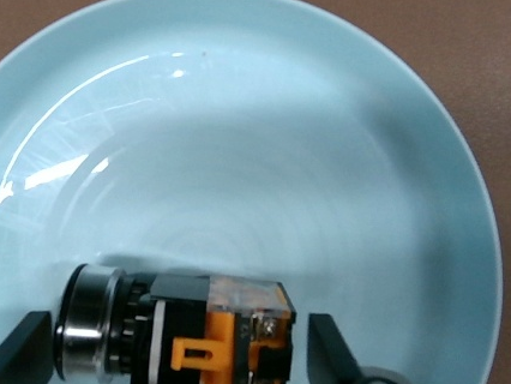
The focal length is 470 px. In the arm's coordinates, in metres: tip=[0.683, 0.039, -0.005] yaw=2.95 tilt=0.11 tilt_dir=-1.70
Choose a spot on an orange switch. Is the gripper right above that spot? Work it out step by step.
Orange switch: pixel (182, 347)
Where the gripper would land: (179, 341)
Offset right in the image ~ 0.004 m
Offset up in the image ~ 0.012 m
Image right, in the arm's axes = (cos(yaw), sin(yaw)) = (cos(2.95), sin(2.95)) = (-0.982, 0.190)
Image up, in the arm's axes = (-sin(yaw), cos(yaw)) = (-0.190, -0.982)
Move = offset right * image right + offset up * image up = 0.004 * (-0.982, 0.190) + 0.012 * (-0.190, -0.982) = (-0.006, -0.011) m
Target = tip + move = (0.683, 0.039) + (-0.006, -0.011) = (0.677, 0.028) m
Distance to move = sqrt((-0.006)**2 + (-0.011)**2) = 0.013 m
Lined up (within 0.02 m)? 0.013 < 0.02, so yes
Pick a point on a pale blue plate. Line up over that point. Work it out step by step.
Pale blue plate: pixel (182, 89)
Where the gripper would land: (179, 341)
Offset right in the image ~ 0.003 m
Offset up in the image ~ 0.087 m
Image right, in the arm's axes = (cos(yaw), sin(yaw)) = (cos(2.95), sin(2.95)) = (-0.982, 0.190)
Image up, in the arm's axes = (-sin(yaw), cos(yaw)) = (-0.190, -0.982)
Move = offset right * image right + offset up * image up = 0.003 * (-0.982, 0.190) + 0.087 * (-0.190, -0.982) = (-0.019, -0.085) m
Target = tip + move = (0.683, 0.039) + (-0.019, -0.085) = (0.664, -0.046) m
Distance to move = sqrt((-0.019)**2 + (-0.085)**2) = 0.087 m
Lined up before the move (within 0.02 m)? 0.087 >= 0.02, so no
